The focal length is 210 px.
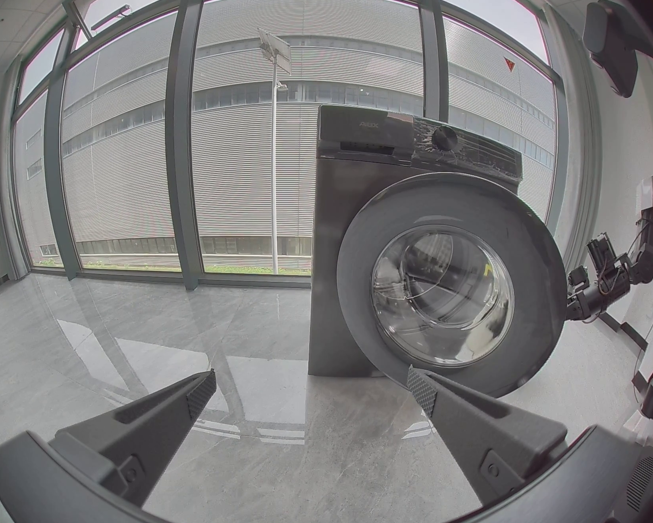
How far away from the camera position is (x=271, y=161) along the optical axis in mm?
1095

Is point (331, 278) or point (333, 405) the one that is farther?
point (333, 405)

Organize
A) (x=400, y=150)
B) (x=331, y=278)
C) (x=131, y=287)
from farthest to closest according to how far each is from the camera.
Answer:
1. (x=131, y=287)
2. (x=331, y=278)
3. (x=400, y=150)

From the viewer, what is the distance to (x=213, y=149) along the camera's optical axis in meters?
1.03

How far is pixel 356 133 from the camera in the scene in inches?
15.94

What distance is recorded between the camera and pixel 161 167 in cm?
100.9

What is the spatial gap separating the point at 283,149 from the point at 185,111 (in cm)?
65.1

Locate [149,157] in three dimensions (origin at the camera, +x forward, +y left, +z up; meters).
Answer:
(0.971, 1.123, 0.697)

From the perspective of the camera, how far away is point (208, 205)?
45.41 inches

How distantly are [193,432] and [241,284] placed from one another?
37.61 inches

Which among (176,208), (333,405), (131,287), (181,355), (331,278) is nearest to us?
(331,278)

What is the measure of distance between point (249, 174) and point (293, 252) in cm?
55.1

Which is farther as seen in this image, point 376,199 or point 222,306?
point 222,306

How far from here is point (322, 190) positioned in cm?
45.8

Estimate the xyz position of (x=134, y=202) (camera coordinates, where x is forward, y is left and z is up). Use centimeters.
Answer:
(106.3, 133.4, 43.5)

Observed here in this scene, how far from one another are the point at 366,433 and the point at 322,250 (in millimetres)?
565

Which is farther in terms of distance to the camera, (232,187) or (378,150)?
(232,187)

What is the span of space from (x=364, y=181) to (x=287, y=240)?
0.89 m

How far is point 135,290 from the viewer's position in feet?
3.58

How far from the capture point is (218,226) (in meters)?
1.21

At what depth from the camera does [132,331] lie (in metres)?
0.75

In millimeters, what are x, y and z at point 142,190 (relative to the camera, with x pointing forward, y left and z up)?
(1044, 1232, 504)

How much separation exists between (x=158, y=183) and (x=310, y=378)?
1.45 metres
